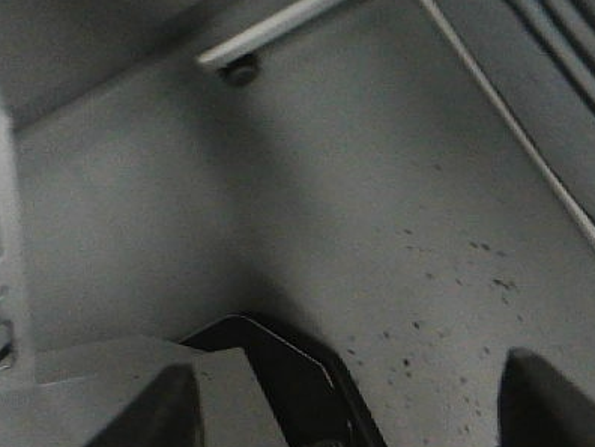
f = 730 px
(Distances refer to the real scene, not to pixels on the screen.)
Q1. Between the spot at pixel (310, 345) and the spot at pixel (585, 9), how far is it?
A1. ~28.6 inches.

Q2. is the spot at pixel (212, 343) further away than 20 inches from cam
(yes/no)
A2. Yes.

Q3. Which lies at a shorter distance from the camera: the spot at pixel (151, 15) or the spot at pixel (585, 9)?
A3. The spot at pixel (585, 9).

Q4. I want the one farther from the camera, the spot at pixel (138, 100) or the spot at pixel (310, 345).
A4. The spot at pixel (138, 100).

